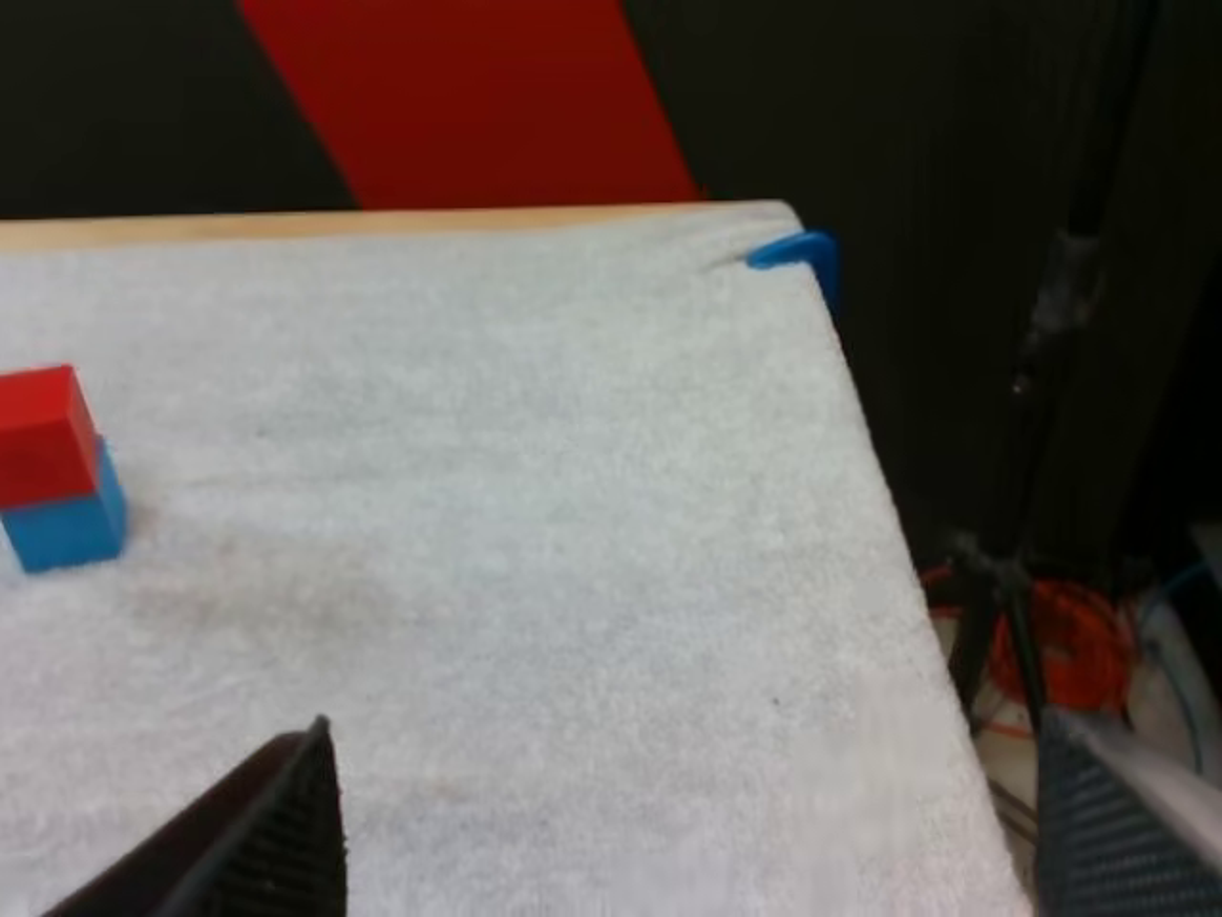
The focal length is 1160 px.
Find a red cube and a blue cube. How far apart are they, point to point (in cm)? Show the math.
Red cube: at (48, 440), depth ≈ 45.7 cm
Blue cube: at (65, 533), depth ≈ 48.8 cm
Offset in the image plane ≈ 3.9 cm
Depth offset = 48.8 - 45.7 = 3.1 cm
Straight-line distance = √(offset in the image plane² + depth offset²) = √(3.9² + 3.1²) = 5.0 cm
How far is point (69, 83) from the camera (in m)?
0.99
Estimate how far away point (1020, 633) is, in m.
1.10
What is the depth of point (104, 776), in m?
0.42
